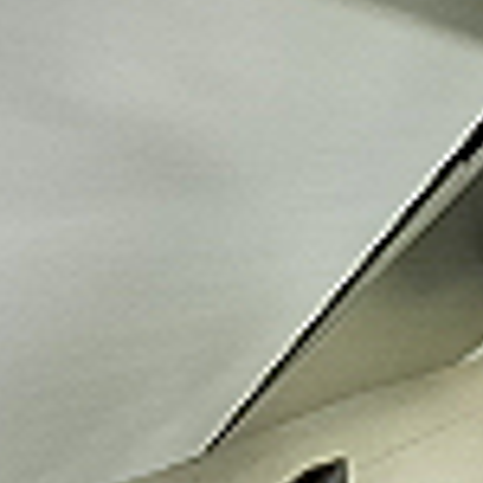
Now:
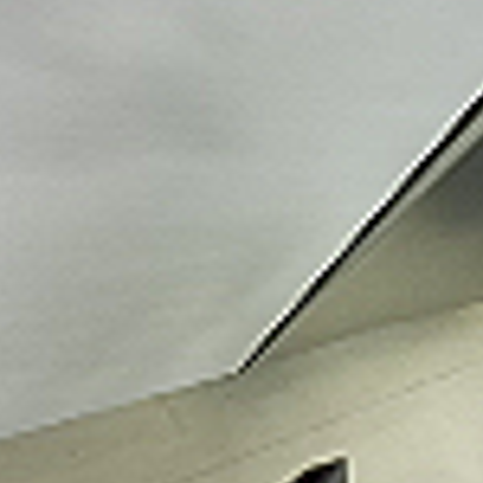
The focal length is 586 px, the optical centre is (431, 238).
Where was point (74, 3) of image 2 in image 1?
[40, 166]
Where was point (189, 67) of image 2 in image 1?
[145, 202]
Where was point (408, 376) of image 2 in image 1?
[378, 445]
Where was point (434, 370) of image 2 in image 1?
[404, 437]
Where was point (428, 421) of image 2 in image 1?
out of view
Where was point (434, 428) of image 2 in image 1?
out of view
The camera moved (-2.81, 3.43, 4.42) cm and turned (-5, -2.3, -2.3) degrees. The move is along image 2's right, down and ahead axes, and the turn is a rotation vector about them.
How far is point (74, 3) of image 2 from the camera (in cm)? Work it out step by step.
Match in image 1: (40, 166)
Lens distortion: small
Without the rotation = (40, 166) rotated by (5, 2.3, 2.3) degrees = (72, 101)
Shift in y = 101 - 3 = 98 px
Pixels from centre = 101 - 238 = -137 px
Depth = (focal length · move down - pixels from centre · move ahead) / shift = (586 · 3.43 - (-137) · 4.42) / 98 = (2009.98 - (-605.54)) / 98 = 2615.52 / 98 = 26.7 cm
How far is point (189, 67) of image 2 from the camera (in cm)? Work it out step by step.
Match in image 1: (145, 202)
Lens distortion: small
Without the rotation = (145, 202) rotated by (5, 2.3, 2.3) degrees = (174, 140)
Shift in y = 140 - 67 = 73 px
Pixels from centre = 140 - 238 = -98 px
Depth = (focal length · move down - pixels from centre · move ahead) / shift = (586 · 3.43 - (-98) · 4.42) / 73 = (2009.98 - (-433.16)) / 73 = 2443.14 / 73 = 33.5 cm
